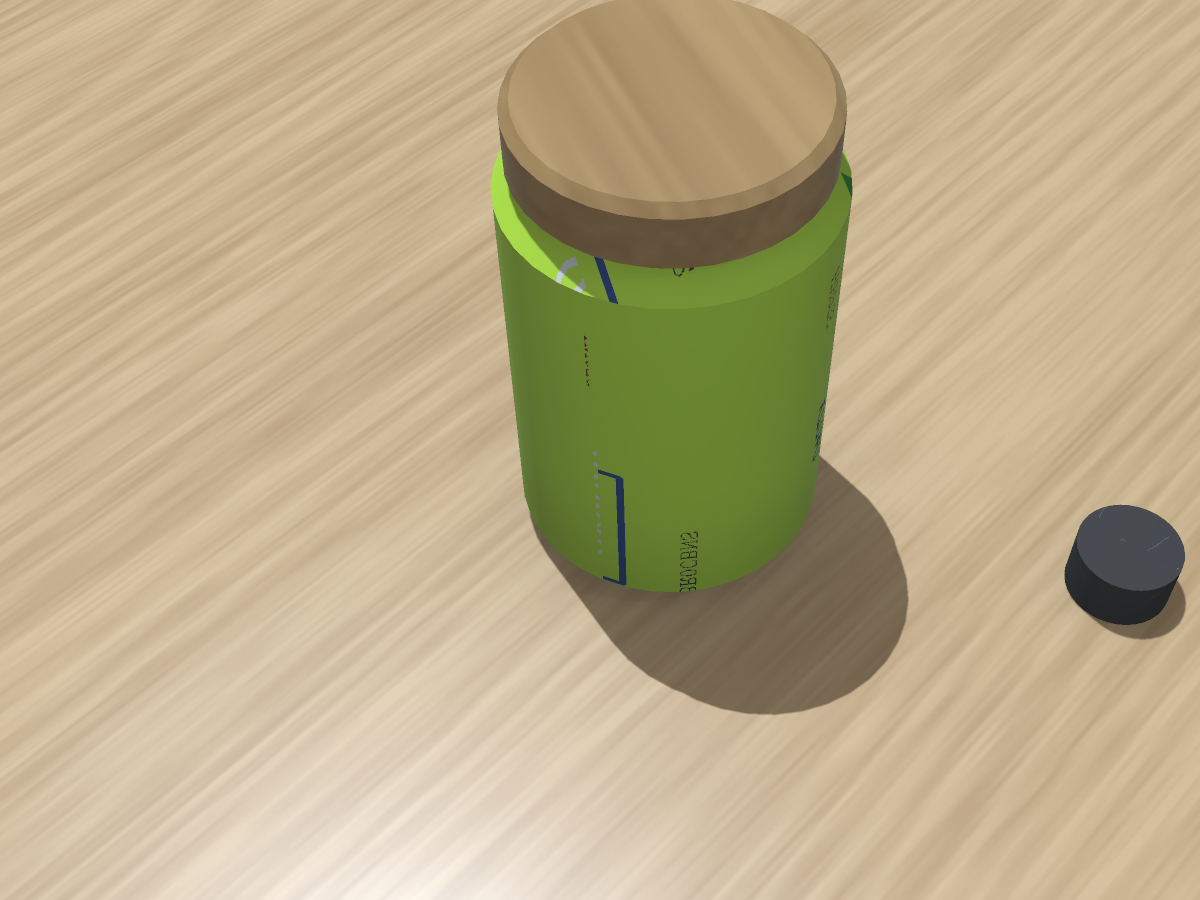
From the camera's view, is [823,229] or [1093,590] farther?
[1093,590]

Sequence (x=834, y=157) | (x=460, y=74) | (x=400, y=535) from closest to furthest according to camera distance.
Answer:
(x=834, y=157), (x=400, y=535), (x=460, y=74)

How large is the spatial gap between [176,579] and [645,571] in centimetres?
10.4

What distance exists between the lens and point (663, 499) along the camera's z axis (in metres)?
0.307

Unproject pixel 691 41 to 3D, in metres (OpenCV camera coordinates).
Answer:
(0.016, -0.073, 0.279)

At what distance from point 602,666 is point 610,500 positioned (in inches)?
1.54

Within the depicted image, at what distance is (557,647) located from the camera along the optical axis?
0.332 metres

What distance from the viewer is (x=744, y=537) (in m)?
0.323

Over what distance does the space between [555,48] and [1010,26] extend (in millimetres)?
229

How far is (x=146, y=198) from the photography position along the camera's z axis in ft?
1.394

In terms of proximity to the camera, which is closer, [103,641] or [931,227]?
[103,641]

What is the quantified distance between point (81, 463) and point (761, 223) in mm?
188

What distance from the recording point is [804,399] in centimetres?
30.2

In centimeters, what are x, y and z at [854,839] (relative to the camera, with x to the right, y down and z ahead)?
(4.9, 7.5, 30.3)

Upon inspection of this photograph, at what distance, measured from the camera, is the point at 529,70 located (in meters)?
0.275

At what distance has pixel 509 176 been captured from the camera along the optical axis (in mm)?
272

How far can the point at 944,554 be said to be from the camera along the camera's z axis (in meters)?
0.344

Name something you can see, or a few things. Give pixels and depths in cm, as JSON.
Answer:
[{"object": "jar", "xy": [671, 283], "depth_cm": 26.5}]
